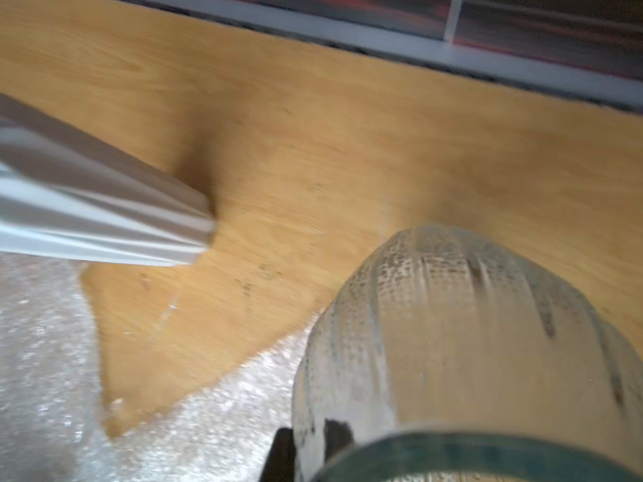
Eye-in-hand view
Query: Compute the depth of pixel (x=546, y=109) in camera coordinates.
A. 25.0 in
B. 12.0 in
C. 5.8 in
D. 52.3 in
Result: B
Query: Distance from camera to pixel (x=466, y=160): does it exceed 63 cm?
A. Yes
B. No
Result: B
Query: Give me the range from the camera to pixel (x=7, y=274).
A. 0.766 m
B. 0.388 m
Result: B
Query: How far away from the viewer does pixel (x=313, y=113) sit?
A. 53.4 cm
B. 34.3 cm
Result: B
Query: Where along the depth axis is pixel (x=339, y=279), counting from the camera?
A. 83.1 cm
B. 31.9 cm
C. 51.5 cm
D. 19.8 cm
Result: B
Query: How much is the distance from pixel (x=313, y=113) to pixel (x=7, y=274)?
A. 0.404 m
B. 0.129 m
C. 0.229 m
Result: A
